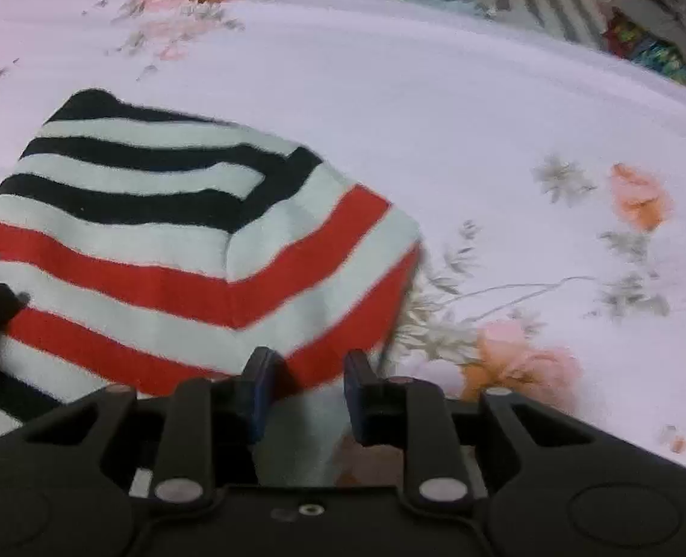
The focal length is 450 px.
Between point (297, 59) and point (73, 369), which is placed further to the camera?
point (297, 59)

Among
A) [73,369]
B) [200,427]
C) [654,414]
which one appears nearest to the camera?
[200,427]

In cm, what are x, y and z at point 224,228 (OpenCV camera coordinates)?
(-5.2, -2.2, 19.2)

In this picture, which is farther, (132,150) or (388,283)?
(132,150)

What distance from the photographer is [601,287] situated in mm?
217

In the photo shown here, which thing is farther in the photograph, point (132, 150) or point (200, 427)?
point (132, 150)

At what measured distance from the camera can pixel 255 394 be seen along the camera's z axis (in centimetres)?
9.9

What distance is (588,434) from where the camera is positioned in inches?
2.76

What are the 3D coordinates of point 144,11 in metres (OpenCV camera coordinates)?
(-0.210, -0.287, 0.383)

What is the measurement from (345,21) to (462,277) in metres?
0.28

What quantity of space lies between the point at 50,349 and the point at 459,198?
21.9 cm

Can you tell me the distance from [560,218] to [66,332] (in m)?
0.26

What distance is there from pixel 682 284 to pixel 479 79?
0.22m

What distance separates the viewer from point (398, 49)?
33.8 cm

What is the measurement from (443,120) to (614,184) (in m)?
0.13

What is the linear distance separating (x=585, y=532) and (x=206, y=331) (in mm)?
142

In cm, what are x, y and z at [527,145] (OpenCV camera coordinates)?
(12.6, -8.9, 27.6)

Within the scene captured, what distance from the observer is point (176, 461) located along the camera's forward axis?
6.3 cm

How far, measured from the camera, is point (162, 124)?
24.2 cm

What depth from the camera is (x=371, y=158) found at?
25.9cm

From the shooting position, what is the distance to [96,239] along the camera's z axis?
183 mm

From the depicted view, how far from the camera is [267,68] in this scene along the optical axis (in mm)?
317

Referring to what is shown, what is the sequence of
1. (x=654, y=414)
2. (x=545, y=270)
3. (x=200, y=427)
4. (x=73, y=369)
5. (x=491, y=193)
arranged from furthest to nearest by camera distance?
1. (x=491, y=193)
2. (x=545, y=270)
3. (x=654, y=414)
4. (x=73, y=369)
5. (x=200, y=427)
